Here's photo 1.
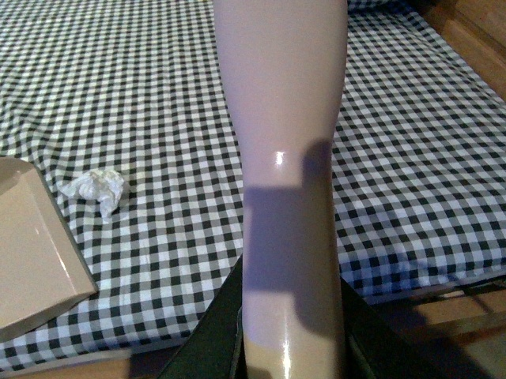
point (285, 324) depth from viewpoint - 66 millimeters.
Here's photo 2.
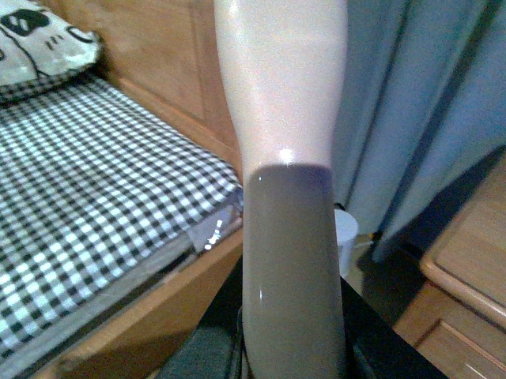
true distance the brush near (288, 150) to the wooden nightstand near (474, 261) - 444 millimeters.
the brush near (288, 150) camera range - 77 millimeters.
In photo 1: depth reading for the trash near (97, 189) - 373 millimeters.
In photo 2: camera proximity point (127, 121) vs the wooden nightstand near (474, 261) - The wooden nightstand near (474, 261).
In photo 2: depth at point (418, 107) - 669 millimeters.
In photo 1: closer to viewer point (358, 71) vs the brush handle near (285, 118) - The brush handle near (285, 118).
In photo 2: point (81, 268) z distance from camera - 404 millimeters.
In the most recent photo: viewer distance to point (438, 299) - 397 millimeters.
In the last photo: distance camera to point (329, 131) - 83 millimeters.
